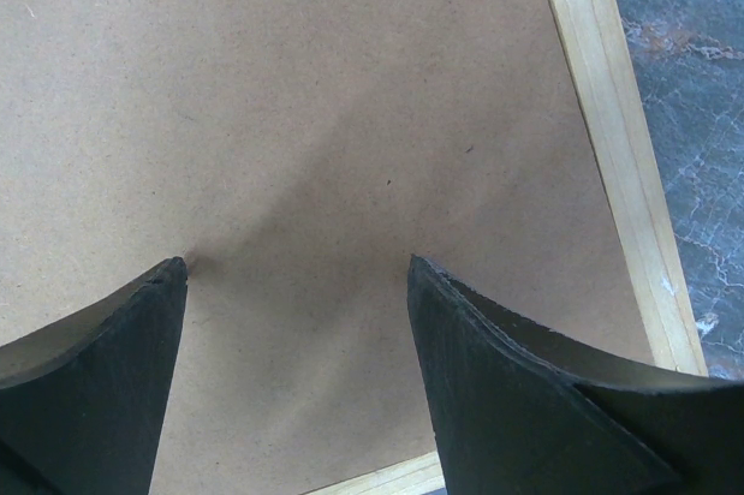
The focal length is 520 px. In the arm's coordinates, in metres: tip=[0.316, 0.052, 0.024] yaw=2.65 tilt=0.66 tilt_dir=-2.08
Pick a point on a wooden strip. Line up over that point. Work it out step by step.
Wooden strip: at (611, 129)
Spot straight below the gripper: (295, 254)
Offset right in the picture ≈ 0.095 m
Offset up in the picture ≈ 0.038 m
Picture right, in the arm's axes = (cos(yaw), sin(yaw)) = (cos(2.65), sin(2.65)) = (-0.882, 0.472)
Picture up, in the arm's axes = (-sin(yaw), cos(yaw)) = (-0.472, -0.882)
Move = offset right × picture right + offset up × picture up = 0.095 × (-0.882, 0.472) + 0.038 × (-0.472, -0.882) = (-0.102, 0.011) m
New position = tip + move = (0.316, 0.052) + (-0.102, 0.011) = (0.214, 0.063) m
Distance to move = √((-0.102)² + 0.011²) = 0.103 m
Lined up already (within 0.02 m)? 0.103 ≥ 0.02, so no
